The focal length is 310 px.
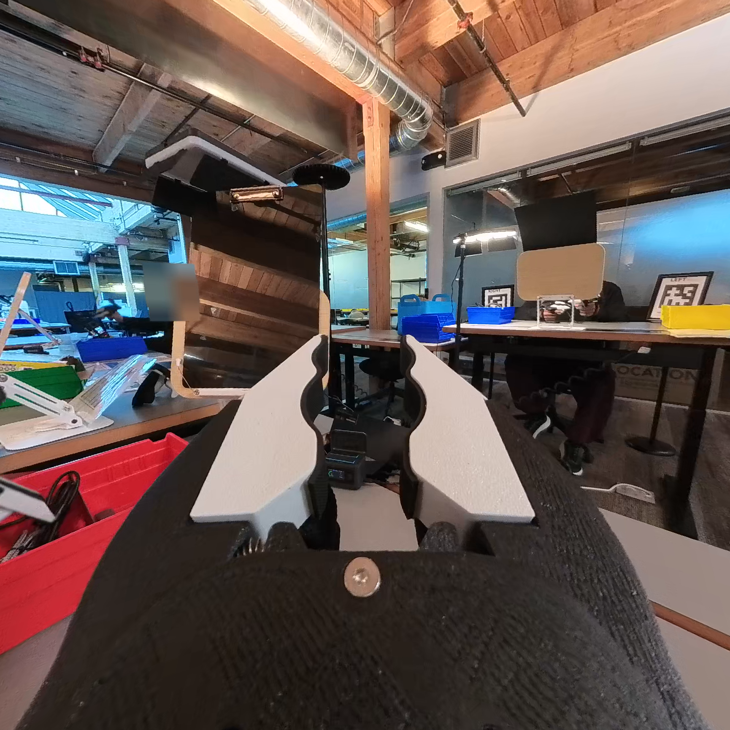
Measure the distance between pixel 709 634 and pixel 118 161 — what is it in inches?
279.40

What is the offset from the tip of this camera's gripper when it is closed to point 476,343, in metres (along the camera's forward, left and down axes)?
(1.570, -0.626, -0.109)

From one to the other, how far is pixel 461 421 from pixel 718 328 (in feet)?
6.165

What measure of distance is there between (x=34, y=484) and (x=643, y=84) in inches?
172.43

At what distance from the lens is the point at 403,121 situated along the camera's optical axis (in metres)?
2.960

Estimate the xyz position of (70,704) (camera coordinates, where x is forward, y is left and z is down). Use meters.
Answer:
(0.041, 0.039, 0.045)

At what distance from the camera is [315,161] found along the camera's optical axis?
4.739m

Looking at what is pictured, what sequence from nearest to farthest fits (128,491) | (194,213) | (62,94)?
(128,491) < (194,213) < (62,94)

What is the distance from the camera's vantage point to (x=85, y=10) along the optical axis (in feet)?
4.884

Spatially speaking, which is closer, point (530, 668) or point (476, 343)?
point (530, 668)

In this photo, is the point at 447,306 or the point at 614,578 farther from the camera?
the point at 447,306

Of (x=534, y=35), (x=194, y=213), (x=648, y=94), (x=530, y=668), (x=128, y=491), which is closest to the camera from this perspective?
(x=530, y=668)

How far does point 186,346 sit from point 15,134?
626.3 centimetres

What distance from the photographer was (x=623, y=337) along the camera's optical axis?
49.57 inches

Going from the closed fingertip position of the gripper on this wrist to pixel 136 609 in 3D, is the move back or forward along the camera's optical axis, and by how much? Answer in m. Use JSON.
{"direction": "back", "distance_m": 0.103}

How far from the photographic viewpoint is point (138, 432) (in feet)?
2.379

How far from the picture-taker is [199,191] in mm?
830

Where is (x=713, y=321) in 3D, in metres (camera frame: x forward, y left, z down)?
(1.276, -1.452, -0.183)

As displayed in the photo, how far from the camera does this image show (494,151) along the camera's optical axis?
3404mm

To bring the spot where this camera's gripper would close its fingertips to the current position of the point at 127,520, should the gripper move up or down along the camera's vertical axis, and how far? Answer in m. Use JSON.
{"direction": "down", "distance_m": 0.045}

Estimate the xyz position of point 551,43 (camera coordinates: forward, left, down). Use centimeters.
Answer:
(285.7, -174.3, -299.9)

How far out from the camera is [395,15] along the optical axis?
8.376 feet

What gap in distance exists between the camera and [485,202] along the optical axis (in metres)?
3.795

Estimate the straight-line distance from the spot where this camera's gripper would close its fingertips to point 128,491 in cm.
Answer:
60.3

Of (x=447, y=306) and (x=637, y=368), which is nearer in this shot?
(x=447, y=306)

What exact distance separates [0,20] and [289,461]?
4.035m

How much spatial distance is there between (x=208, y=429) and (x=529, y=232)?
1.632m
